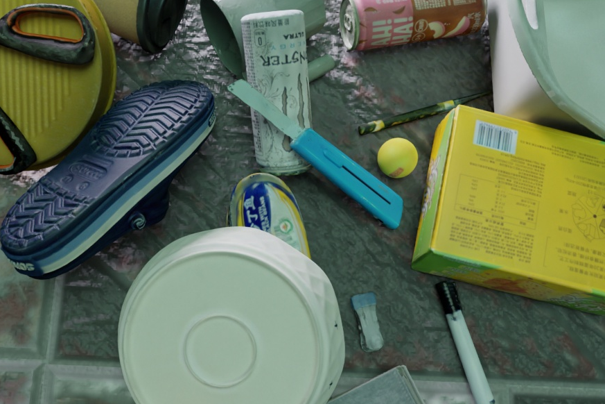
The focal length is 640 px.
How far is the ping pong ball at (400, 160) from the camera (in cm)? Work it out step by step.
Opposite edges: (376, 158), (418, 158)
Physical size across the line of sight ≈ 4.2 cm
Size in pixels = 418 - 376 = 42 px
Distance from the camera = focal length · physical size / size in pixels = 640 · 4.2 / 42 = 64.0 cm
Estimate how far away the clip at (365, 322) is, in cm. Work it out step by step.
Opposite edges: (362, 293), (373, 351)
Physical size across the line of sight ≈ 5.7 cm
Size in pixels = √((373 - 362)² + (351 - 293)²) = 59 px
Distance from the camera = focal length · physical size / size in pixels = 640 · 5.7 / 59 = 61.8 cm
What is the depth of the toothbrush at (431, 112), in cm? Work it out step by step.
Opposite edges: (358, 131), (490, 93)
Physical size across the line of sight ≈ 14.7 cm
Size in pixels = √((490 - 358)² + (131 - 93)²) = 137 px
Distance from the camera = focal length · physical size / size in pixels = 640 · 14.7 / 137 = 68.7 cm
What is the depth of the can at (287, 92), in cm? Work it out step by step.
Opposite edges: (271, 12), (287, 174)
Physical size across the line of sight ≈ 15.5 cm
Size in pixels = √((287 - 271)² + (174 - 12)²) = 163 px
Distance from the camera = focal length · physical size / size in pixels = 640 · 15.5 / 163 = 60.9 cm
